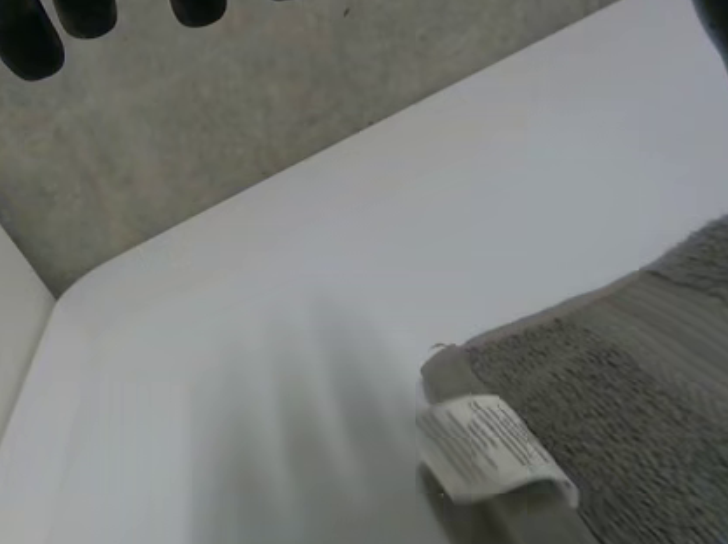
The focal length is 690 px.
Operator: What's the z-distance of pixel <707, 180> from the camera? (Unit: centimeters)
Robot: 35.2 centimeters.
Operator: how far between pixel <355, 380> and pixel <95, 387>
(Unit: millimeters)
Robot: Roughly 196 millimeters in a straight line.
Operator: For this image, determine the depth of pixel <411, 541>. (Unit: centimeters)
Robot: Roughly 24.3 centimeters.
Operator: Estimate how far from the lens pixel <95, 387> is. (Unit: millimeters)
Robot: Pixel <95, 387> sits about 430 millimeters away.
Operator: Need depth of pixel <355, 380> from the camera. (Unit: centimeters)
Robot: That's 33.2 centimeters.
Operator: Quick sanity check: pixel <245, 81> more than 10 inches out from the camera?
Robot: yes
